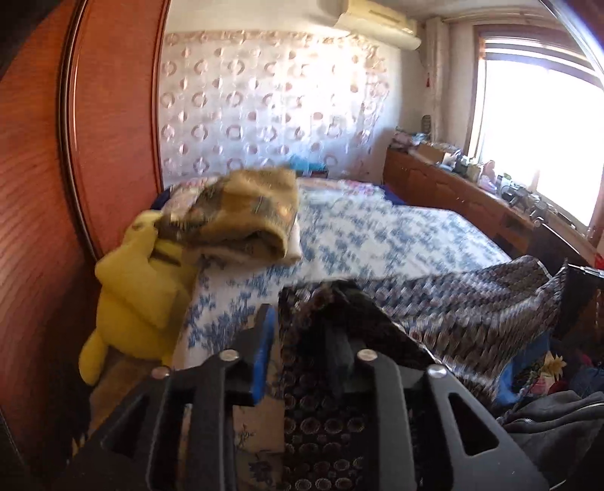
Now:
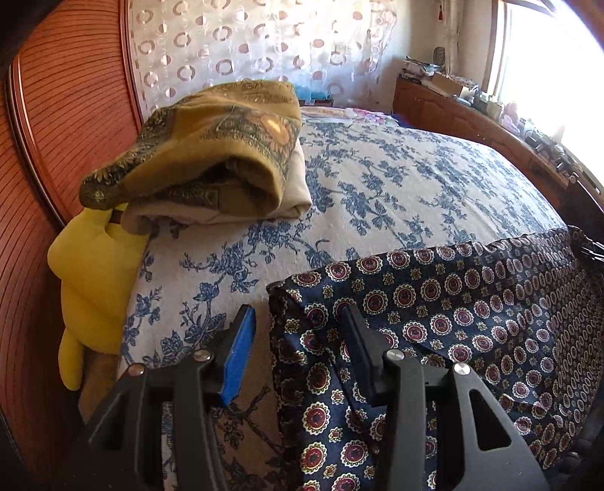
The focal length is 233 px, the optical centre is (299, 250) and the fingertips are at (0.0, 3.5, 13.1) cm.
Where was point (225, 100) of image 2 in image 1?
[251, 185]
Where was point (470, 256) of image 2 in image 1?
[393, 283]
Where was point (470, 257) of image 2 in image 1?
[393, 283]
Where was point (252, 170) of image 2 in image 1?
[272, 237]
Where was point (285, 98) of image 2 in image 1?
[289, 186]
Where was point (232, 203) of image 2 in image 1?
[259, 252]
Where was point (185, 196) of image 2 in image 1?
[233, 245]
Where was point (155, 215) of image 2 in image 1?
[209, 254]
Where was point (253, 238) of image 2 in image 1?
[269, 272]
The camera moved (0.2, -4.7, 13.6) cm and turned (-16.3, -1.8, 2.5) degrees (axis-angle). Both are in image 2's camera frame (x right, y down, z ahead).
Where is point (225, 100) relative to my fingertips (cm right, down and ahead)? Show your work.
Same point in image 1: (251, 185)
Lens distortion: too large to triangulate
Depth by eye ≈ 21.5 cm
Right of the camera ≈ -8.4 cm
Down from the camera ≈ -17.2 cm
From the fingertips = (right, down, depth) - fingertips = (-8.4, -17.2, 21.5) - (0.0, 3.5, 13.1) = (-8.4, -20.7, 8.4) cm
If I closed now, would that point be between the fingertips? no
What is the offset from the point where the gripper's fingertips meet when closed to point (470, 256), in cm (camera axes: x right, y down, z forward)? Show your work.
Same point in image 1: (393, 283)
Lens distortion: too large to triangulate
Depth by eye ≈ 13.9 cm
Right of the camera ≈ 12.7 cm
Down from the camera ≈ 0.4 cm
From the fingertips = (right, down, depth) - fingertips = (12.7, 0.4, 13.9) - (0.0, 3.5, 13.1) = (12.7, -3.1, 0.8) cm
If I closed now, would that point be between the fingertips? no
